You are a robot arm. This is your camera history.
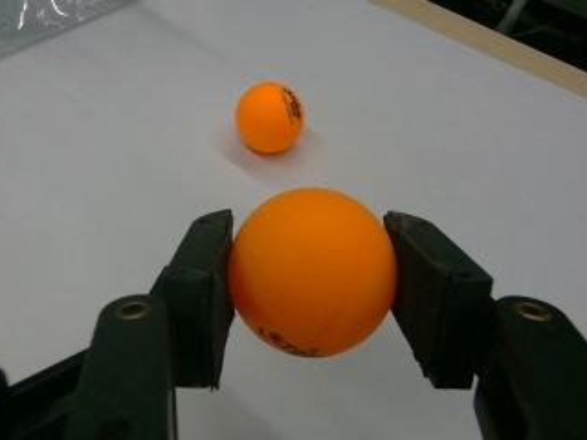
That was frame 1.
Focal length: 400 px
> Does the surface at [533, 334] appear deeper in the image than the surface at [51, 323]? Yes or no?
No
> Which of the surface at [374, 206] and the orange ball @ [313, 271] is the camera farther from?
surface at [374, 206]
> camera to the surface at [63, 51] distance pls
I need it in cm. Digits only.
27.5
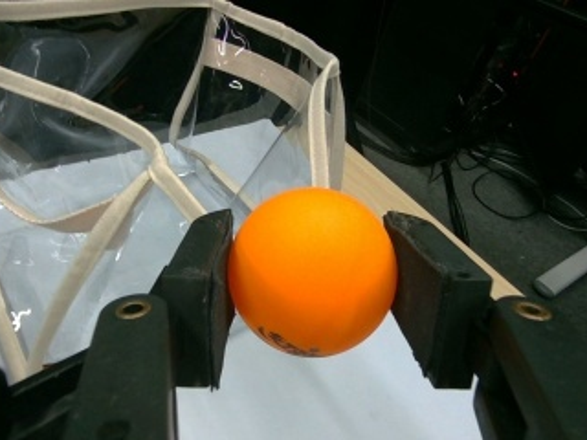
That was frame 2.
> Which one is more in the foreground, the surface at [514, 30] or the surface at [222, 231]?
surface at [222, 231]
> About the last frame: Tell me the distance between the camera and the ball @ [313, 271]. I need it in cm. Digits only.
7.9
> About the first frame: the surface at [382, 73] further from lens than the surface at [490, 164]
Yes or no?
Yes
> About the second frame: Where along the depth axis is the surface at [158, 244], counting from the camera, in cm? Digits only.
38.0
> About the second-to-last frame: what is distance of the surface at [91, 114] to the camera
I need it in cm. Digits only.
24.3
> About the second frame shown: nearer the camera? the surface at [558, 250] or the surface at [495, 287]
surface at [495, 287]
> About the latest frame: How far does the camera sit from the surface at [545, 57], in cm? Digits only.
157.1
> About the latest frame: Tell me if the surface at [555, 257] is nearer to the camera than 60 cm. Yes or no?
No
